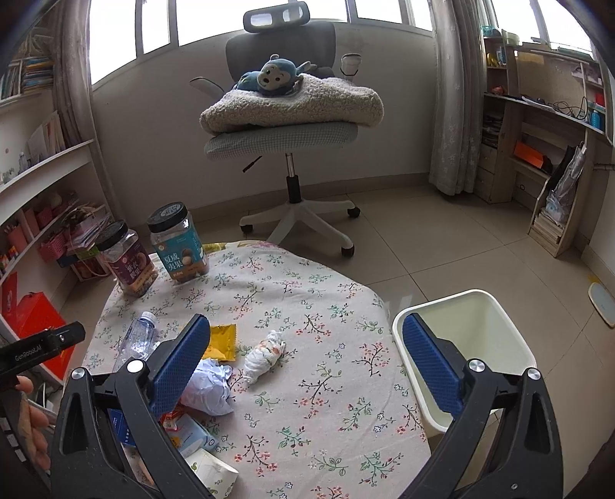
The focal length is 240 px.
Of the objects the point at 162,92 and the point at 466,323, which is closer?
the point at 466,323

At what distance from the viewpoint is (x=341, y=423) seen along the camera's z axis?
23.3 cm

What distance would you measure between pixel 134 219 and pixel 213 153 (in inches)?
40.02

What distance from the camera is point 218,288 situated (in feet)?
1.483

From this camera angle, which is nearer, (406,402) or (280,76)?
(406,402)

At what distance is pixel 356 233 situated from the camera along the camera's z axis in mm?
1038

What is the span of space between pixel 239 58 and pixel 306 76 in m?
0.484

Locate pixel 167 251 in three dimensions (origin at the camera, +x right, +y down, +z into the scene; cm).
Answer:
(-28.6, 0.0, 42.5)

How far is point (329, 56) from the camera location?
75.1 centimetres

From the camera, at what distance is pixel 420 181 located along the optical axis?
140.0cm

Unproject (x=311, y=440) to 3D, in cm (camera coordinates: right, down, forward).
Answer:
(0.4, 22.8, 21.7)

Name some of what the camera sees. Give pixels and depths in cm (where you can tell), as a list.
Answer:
- white bin (469,357)
- office chair (284,131): 59.3 cm
- crumpled paper (208,387): 23.0 cm
- yellow wrapper (221,341): 34.0 cm
- rolled white wad (265,355): 29.8 cm

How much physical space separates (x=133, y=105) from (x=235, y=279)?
48.43 inches

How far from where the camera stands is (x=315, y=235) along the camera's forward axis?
3.466 ft

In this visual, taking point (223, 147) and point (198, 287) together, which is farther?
point (223, 147)

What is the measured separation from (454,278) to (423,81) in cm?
118.3

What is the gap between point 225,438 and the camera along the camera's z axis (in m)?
0.220

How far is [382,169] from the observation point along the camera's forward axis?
4.440 ft
